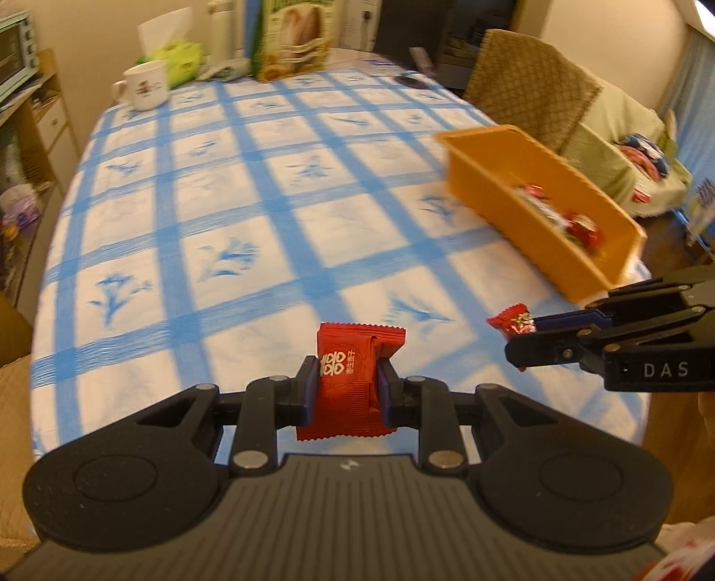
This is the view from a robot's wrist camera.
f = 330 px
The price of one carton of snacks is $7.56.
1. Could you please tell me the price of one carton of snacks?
One carton of snacks costs $7.56.
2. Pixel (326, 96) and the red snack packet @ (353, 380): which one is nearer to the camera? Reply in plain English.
Closer: the red snack packet @ (353, 380)
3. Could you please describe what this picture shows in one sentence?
Black grippers hold small red packets over a table with a blue and white checked cover, with an open orange box on the right and household items in the background.
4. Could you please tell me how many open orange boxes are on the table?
There is one open orange box on the table.
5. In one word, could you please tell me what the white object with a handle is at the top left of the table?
Mug
